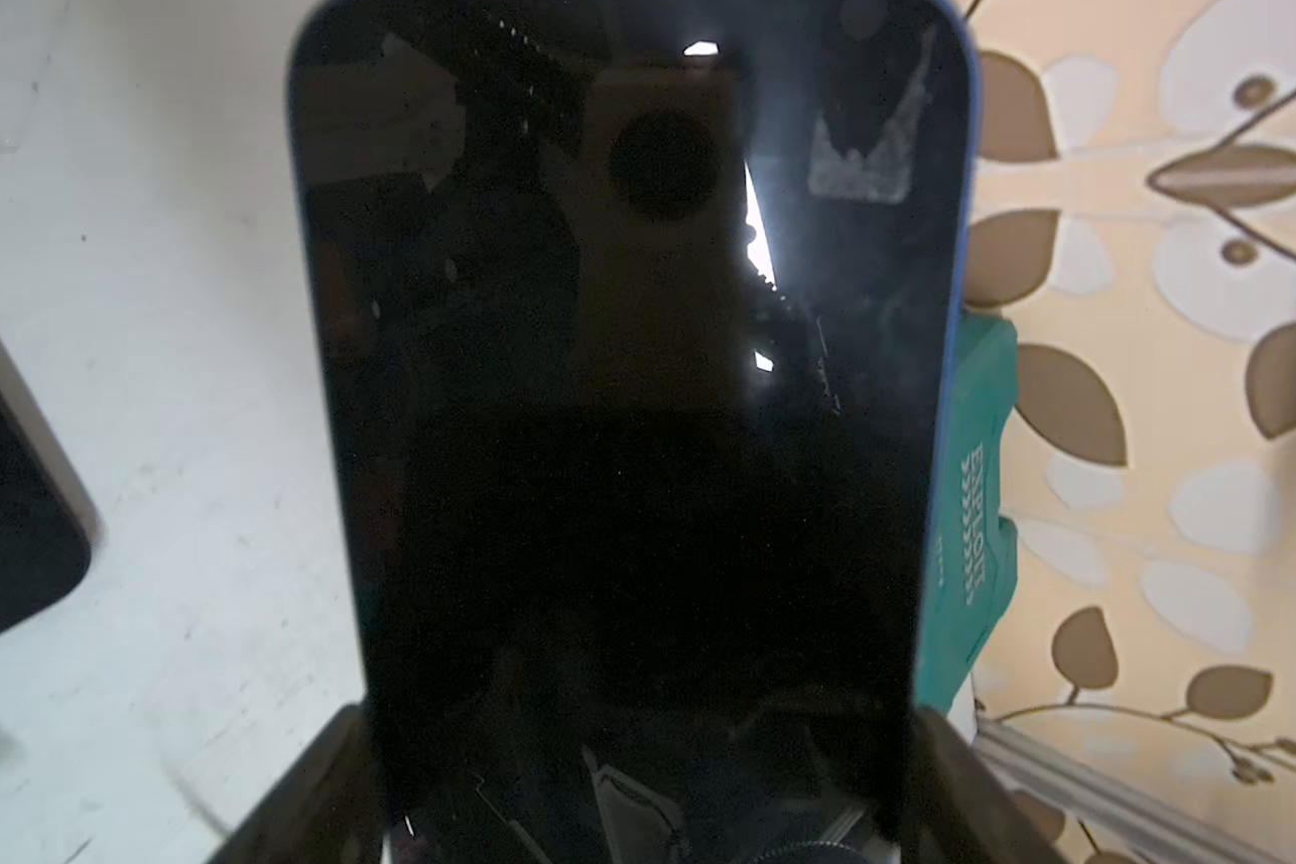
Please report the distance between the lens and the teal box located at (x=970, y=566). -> 49.1 cm.
